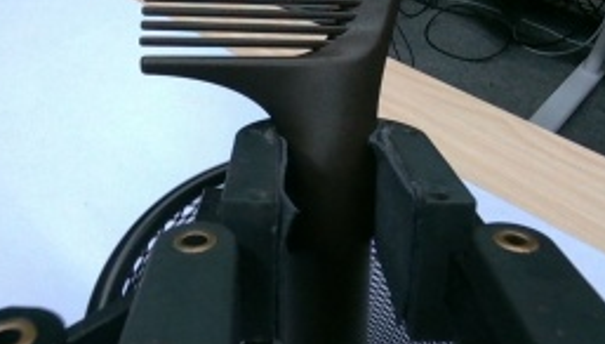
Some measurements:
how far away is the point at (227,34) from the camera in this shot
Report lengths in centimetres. roughly 7.8 centimetres
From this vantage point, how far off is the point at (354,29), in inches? roughly 3.1 inches
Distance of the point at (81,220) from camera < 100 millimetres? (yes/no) no
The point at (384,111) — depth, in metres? roughly 0.323 metres
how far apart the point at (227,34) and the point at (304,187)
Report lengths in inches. roughly 1.1 inches
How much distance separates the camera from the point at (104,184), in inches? roughly 9.9 inches
